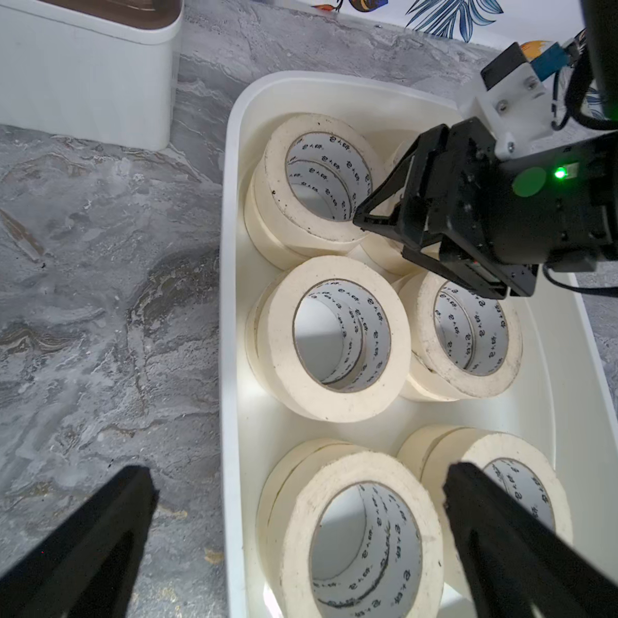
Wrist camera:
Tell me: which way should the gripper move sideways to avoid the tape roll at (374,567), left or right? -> Left.
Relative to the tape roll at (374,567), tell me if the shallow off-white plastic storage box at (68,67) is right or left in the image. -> Left.
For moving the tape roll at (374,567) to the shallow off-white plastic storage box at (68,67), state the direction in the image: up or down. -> Up.
